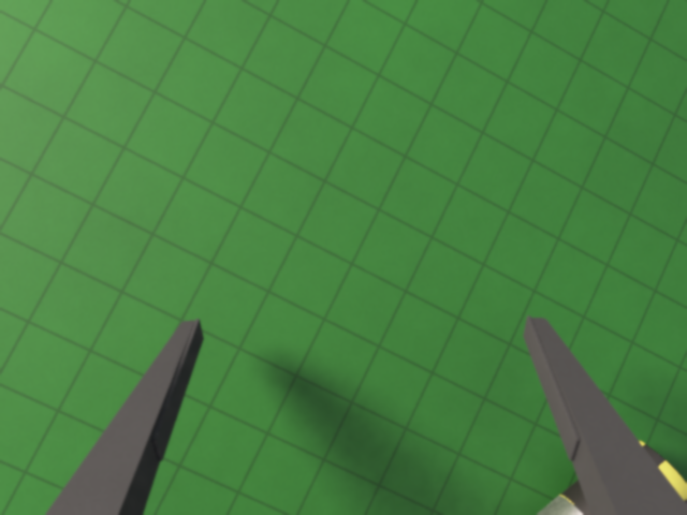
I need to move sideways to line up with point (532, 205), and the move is 4.3 centimeters right.
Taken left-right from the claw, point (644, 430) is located 7.2 centimeters right.
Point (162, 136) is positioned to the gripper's left.
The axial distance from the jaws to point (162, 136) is 3.2 centimeters.
